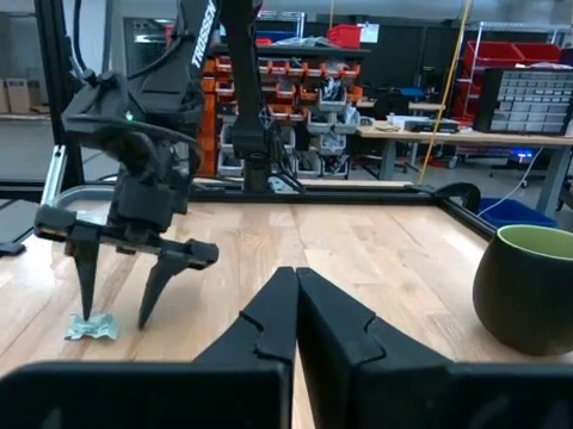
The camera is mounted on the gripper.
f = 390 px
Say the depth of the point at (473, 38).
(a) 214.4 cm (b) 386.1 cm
(b) 386.1 cm
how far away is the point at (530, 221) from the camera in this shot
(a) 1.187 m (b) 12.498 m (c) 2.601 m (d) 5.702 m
(c) 2.601 m
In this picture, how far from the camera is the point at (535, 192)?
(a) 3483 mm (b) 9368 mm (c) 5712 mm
(a) 3483 mm
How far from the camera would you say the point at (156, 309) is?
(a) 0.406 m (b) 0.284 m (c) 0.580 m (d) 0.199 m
(a) 0.406 m
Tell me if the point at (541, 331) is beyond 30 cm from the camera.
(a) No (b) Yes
(b) Yes
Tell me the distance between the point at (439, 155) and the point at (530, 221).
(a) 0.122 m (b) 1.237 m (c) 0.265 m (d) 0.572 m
(b) 1.237 m
